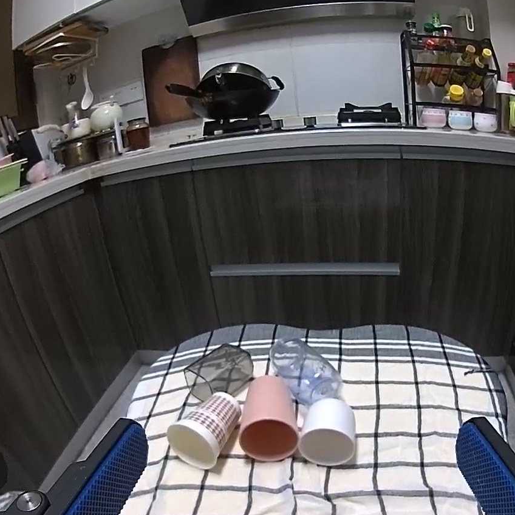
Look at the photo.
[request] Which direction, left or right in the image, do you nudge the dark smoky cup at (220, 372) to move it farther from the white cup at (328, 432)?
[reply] left
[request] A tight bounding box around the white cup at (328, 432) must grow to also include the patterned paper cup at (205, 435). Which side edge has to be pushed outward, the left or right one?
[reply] left
